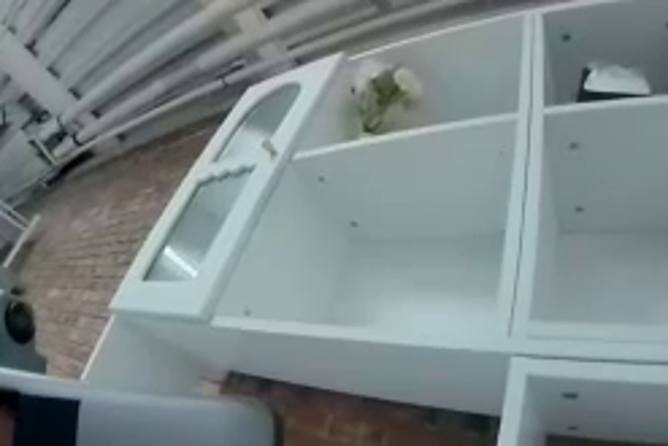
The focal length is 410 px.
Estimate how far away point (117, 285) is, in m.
1.517
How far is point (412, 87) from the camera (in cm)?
79.2
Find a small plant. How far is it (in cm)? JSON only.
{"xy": [385, 93], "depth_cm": 80.1}
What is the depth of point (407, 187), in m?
0.704
